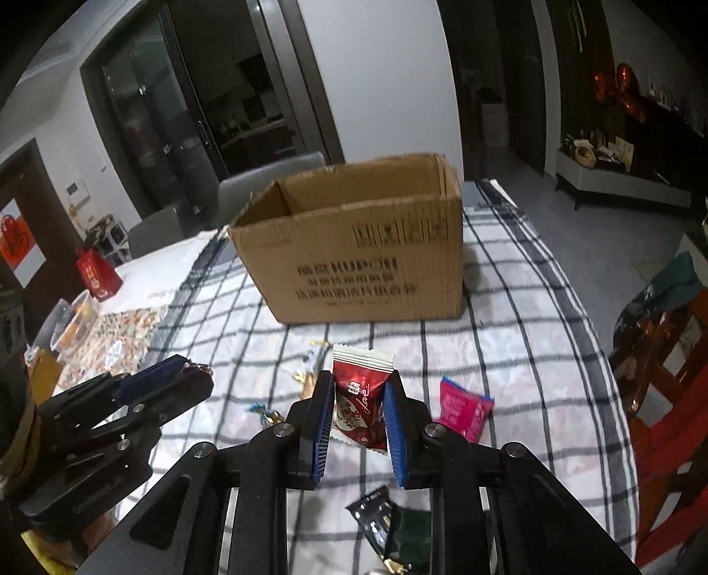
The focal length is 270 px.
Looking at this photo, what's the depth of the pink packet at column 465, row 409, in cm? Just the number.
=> 21
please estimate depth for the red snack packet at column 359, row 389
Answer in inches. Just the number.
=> 4
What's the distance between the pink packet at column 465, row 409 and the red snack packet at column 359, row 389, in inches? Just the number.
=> 6
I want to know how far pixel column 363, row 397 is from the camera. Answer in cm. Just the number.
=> 11
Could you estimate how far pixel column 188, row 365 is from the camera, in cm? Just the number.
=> 15
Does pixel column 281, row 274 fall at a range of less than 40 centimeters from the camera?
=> yep
